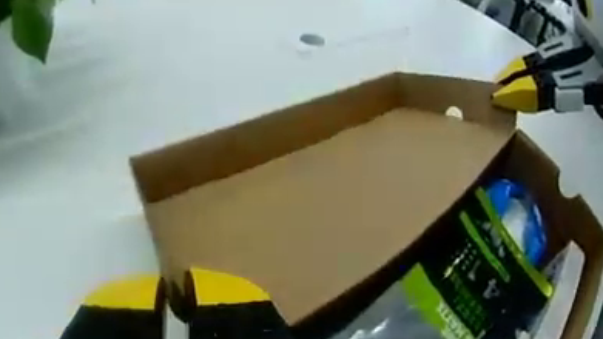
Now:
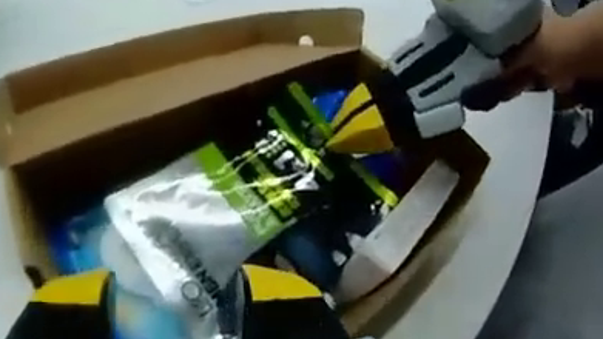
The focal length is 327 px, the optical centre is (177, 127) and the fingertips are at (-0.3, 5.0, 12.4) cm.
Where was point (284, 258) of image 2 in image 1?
out of view
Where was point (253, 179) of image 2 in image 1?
[454, 297]
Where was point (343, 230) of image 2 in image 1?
[513, 329]
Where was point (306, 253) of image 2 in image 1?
out of view
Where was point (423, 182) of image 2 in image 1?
[565, 270]
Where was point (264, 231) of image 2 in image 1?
out of view
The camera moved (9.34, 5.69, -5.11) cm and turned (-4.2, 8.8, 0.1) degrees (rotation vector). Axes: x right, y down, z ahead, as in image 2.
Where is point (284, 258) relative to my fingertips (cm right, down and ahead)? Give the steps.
In image 1: out of view, so can't triangulate
Depth by eye ≈ 16.8 cm
Right of the camera ≈ 6.1 cm
Down from the camera ≈ 7.5 cm
From the fingertips = (right, down, depth) − fingertips = (6.1, 7.5, 16.8) − (-0.3, 5.0, 12.4) = (6.4, 2.5, 4.4) cm
Between the fingers? no
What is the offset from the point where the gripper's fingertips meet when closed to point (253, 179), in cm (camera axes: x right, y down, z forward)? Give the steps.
In image 1: (454, 297)
Lens distortion: too large to triangulate
Depth by eye ≈ 20.0 cm
Right of the camera ≈ 4.8 cm
Down from the camera ≈ 3.3 cm
From the fingertips = (right, down, depth) − fingertips = (4.8, 3.3, 20.0) − (-0.3, 5.0, 12.4) = (5.1, -1.7, 7.6) cm
Between the fingers? no
